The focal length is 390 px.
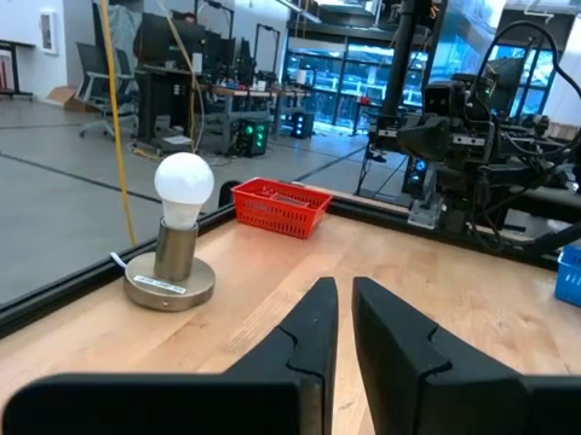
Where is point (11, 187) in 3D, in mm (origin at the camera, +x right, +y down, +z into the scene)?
(-1909, -203, 2733)

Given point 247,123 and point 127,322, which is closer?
point 127,322

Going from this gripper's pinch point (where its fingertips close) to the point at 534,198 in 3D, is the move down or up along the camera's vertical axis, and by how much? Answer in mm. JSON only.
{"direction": "up", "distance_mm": 67}

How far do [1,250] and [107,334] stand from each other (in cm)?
200.6

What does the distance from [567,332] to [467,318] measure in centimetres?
12.7

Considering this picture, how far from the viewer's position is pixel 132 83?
13.969 feet

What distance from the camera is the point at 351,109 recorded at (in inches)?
181.08

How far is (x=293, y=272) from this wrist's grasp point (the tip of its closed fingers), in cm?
42.6

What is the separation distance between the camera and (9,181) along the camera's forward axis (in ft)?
9.35

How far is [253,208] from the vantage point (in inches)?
25.86

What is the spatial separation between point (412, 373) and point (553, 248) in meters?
0.74

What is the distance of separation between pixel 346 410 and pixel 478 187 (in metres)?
0.50

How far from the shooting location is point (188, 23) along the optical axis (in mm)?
3744

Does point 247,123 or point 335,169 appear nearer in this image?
point 335,169

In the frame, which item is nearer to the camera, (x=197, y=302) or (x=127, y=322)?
(x=127, y=322)

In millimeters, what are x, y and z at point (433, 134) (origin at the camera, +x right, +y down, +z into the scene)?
(204, -118, 551)

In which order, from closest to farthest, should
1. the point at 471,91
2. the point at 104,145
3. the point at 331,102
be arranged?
the point at 471,91 < the point at 104,145 < the point at 331,102

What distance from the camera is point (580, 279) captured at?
20.85 inches

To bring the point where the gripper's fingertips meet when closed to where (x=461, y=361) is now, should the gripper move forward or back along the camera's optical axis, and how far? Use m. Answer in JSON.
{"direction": "back", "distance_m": 0.049}

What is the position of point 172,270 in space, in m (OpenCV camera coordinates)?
(-0.126, 0.056, 0.423)

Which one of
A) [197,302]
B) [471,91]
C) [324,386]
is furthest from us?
[471,91]

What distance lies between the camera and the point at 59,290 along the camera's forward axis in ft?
1.28

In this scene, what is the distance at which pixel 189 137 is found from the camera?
13.824 ft

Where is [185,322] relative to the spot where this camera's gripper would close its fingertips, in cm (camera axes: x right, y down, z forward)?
(-11.9, 8.5, 28.8)

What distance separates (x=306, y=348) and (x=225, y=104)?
422.2 cm

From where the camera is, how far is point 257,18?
14.445ft

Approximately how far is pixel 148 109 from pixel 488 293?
401.4cm
